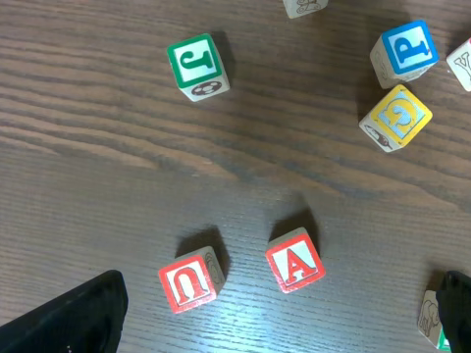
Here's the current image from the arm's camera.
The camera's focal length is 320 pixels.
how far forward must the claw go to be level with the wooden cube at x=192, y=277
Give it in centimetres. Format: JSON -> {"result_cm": 8.1}
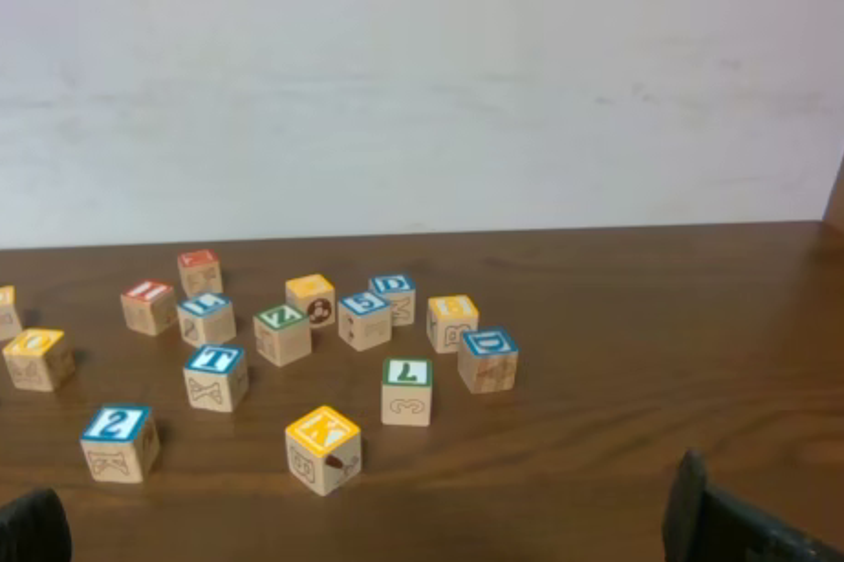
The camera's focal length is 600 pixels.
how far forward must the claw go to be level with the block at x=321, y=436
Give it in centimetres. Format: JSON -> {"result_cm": 18.9}
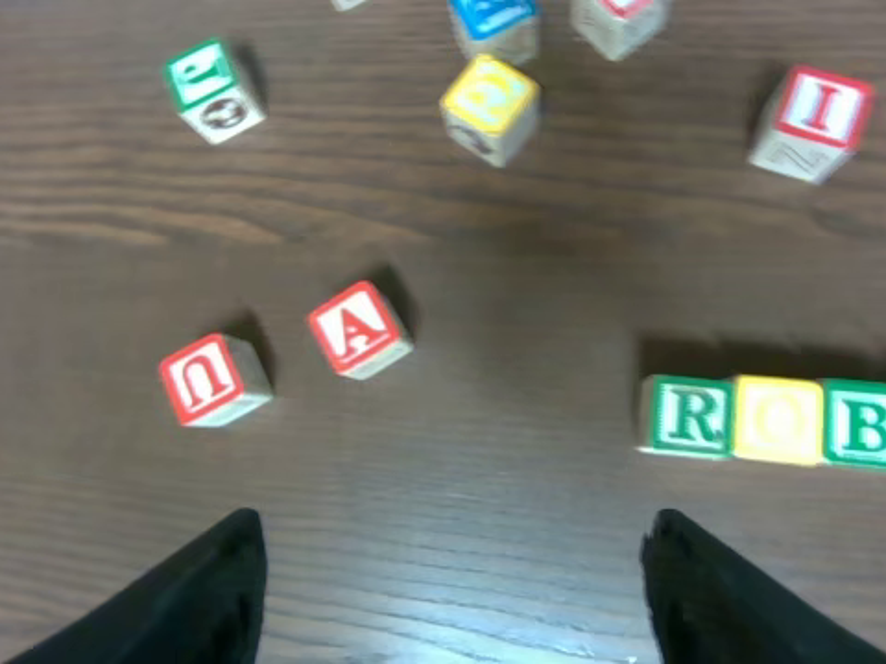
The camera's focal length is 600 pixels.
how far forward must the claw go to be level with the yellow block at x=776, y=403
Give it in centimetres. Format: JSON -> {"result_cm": 11.5}
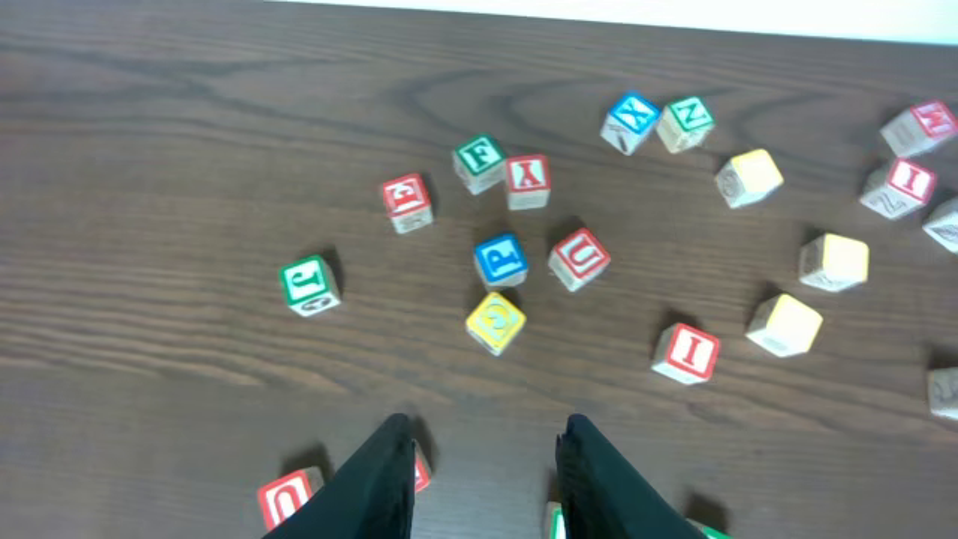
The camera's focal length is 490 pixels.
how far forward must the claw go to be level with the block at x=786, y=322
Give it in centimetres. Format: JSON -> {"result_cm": 20.8}
